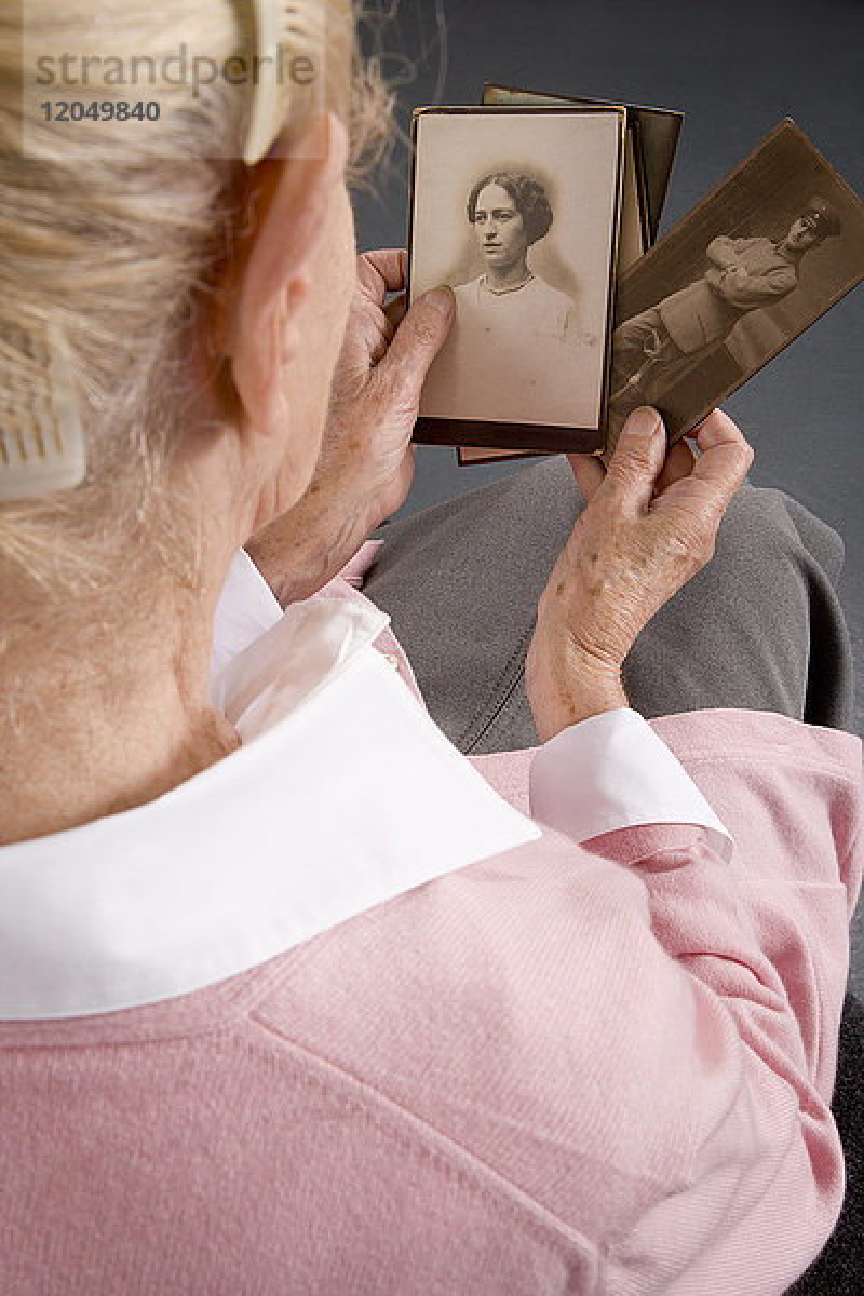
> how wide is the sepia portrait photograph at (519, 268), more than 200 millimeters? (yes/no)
No
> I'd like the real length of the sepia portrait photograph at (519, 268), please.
That's around 160 millimeters.
